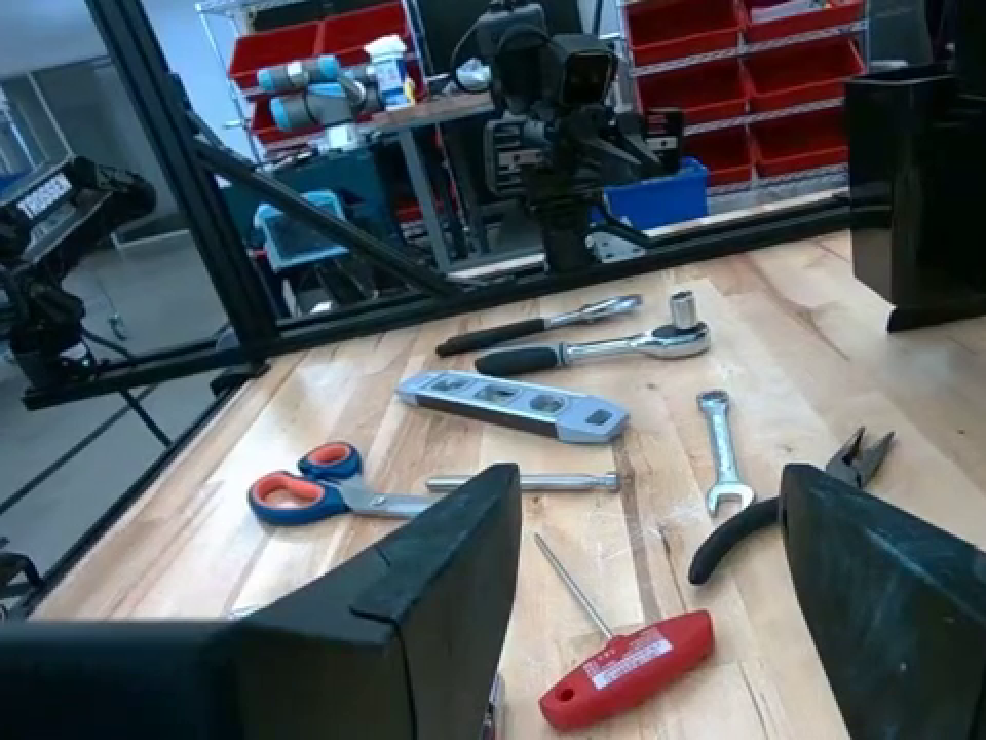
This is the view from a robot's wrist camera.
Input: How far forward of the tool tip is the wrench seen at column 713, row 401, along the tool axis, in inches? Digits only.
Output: 12.3
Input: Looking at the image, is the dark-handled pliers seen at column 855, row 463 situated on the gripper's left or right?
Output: right
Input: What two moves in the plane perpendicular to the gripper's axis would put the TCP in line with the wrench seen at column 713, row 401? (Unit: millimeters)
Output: right by 71; down by 118
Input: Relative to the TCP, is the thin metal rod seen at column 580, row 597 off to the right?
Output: no
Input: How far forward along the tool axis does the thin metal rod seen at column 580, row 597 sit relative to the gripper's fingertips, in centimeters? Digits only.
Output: 16.2
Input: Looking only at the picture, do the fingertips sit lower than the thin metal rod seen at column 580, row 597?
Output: no
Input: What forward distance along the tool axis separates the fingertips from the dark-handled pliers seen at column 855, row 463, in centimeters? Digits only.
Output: 21.9
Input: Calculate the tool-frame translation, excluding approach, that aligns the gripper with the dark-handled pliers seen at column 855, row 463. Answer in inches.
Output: right by 5.1; down by 4.5
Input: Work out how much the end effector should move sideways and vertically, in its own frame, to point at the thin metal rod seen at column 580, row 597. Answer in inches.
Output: left by 0.6; down by 6.1
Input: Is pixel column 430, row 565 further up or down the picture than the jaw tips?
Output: down
